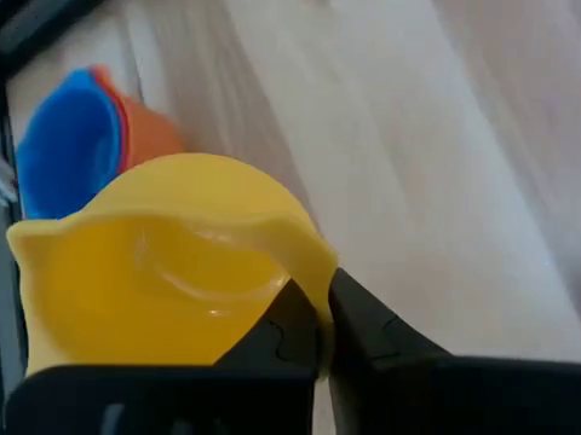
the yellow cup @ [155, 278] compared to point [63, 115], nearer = yellow cup @ [155, 278]
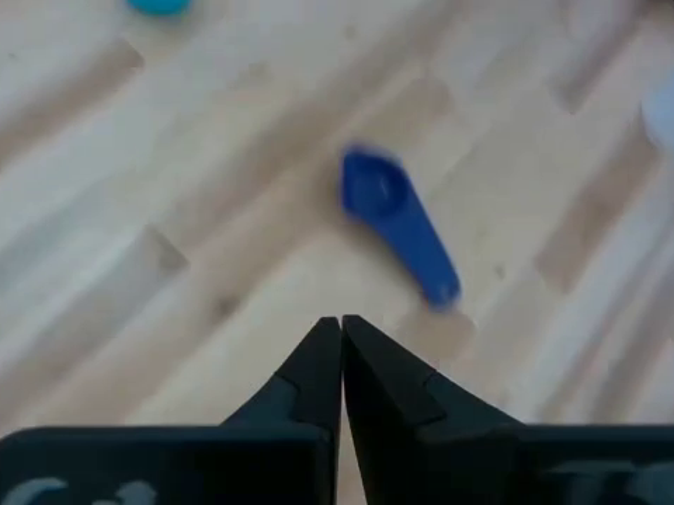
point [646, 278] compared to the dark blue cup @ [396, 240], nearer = dark blue cup @ [396, 240]
